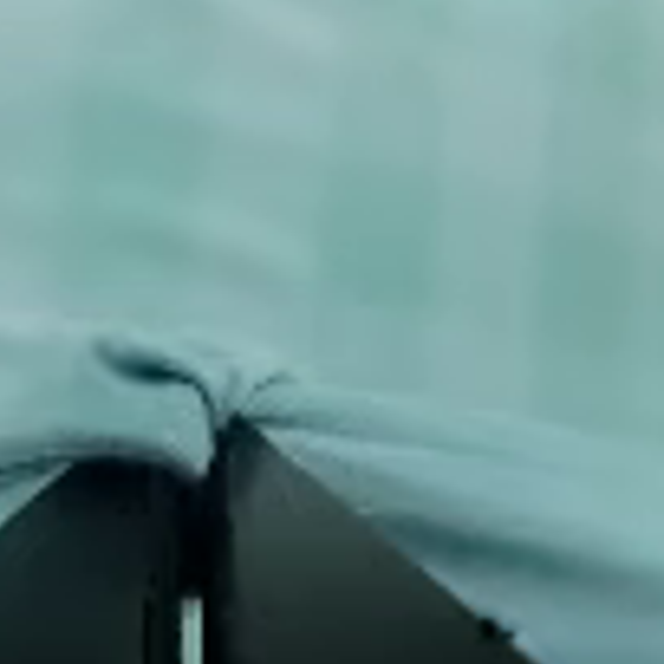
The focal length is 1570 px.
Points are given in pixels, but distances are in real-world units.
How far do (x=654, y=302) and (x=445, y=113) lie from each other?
9.5cm

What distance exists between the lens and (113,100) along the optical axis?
38.6 centimetres

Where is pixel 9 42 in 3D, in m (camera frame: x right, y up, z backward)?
(-0.078, 0.070, -0.371)

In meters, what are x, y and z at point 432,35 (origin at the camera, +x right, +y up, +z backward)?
(0.029, 0.085, -0.447)

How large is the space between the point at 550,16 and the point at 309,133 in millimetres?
99

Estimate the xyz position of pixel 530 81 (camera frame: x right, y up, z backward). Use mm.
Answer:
(59, 75, -467)

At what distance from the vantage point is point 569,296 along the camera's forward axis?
0.471 metres

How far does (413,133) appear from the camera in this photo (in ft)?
1.445

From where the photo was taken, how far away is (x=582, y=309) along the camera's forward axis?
0.473 metres

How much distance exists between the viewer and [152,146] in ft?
1.285

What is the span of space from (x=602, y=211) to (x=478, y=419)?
8.2 centimetres

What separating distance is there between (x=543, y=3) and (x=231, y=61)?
0.377 ft

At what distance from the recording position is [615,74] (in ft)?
1.598

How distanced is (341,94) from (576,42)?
0.299 ft

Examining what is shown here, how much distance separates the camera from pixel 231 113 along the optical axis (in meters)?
0.406

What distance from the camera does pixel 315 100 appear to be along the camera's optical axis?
1.384 ft

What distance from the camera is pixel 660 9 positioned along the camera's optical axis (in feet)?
1.640

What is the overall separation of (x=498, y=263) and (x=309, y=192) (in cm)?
6.7
